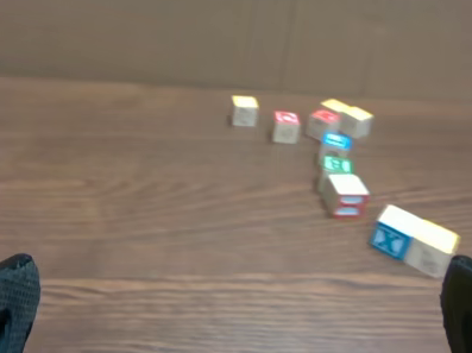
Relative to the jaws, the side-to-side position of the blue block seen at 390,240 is 135 millimeters to the right.
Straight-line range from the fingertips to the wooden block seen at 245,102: 414 millimeters.
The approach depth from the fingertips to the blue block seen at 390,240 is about 190 millimeters.
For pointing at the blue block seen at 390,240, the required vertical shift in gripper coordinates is down.
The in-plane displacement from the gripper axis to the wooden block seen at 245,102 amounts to 13 millimeters to the right and 105 millimeters down.
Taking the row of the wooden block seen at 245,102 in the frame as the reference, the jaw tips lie below it.
